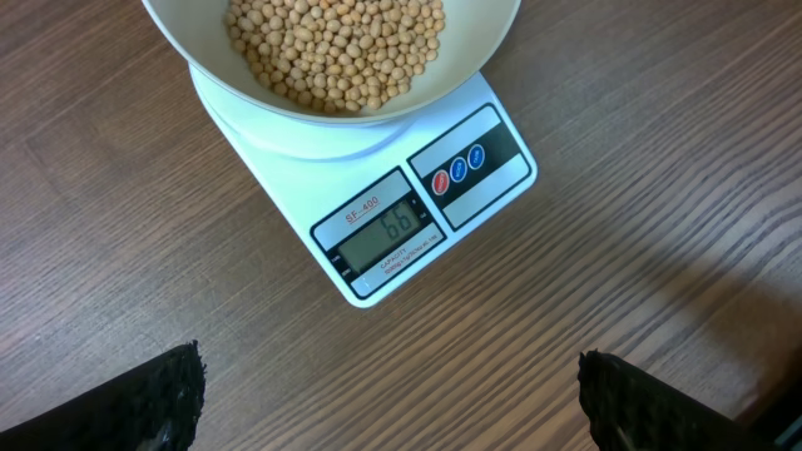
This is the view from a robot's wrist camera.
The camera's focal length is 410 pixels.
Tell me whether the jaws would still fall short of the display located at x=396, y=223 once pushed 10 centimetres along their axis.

Yes.

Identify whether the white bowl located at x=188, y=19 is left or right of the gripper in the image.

Left.

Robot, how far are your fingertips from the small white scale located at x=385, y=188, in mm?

163 millimetres.

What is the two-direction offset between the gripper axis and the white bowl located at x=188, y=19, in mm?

Left: 95 millimetres, up: 76 millimetres.

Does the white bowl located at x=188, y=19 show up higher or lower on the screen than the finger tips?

Higher.

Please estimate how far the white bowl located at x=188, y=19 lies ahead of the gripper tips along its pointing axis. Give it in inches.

5.2 inches.

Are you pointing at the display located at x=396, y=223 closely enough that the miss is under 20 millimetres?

No.

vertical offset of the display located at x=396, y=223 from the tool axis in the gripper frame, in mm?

Down: 37 millimetres.

